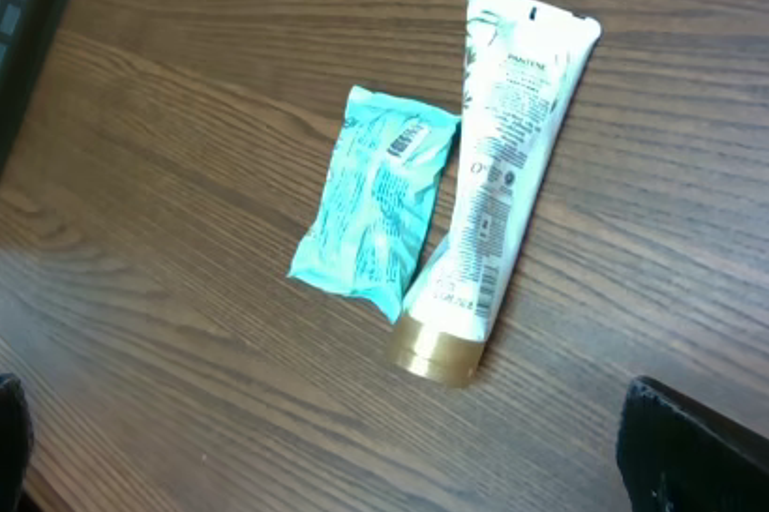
Operator: Would a person carrying the teal packet over to the white tube have to move it toward the right or the left side of the photo?
Robot: right
Operator: Assess: is the teal packet narrow enough for a finger spread of 0.14 m? Yes or no?
Robot: yes
